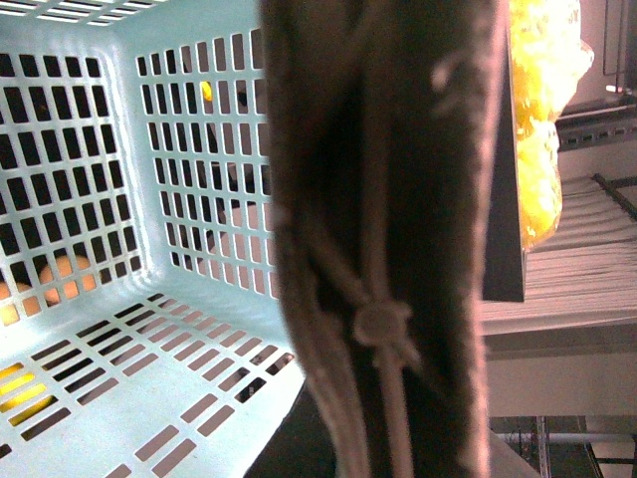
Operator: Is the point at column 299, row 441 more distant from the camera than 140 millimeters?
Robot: No
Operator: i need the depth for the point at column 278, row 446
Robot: 59 millimeters
